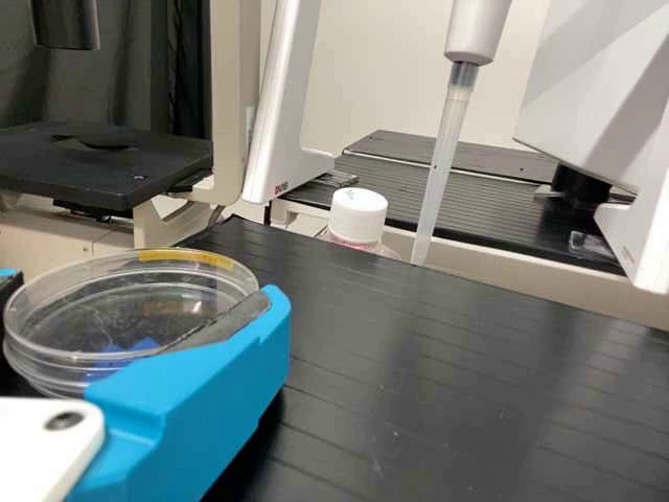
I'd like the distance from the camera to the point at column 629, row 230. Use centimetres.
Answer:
approx. 33.2 centimetres
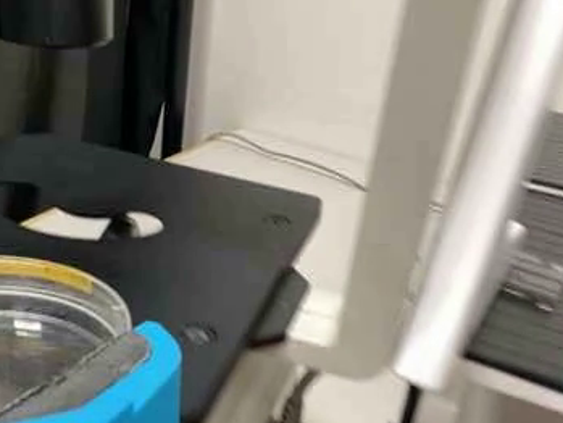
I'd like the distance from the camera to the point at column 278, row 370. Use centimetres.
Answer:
approx. 29.8 centimetres
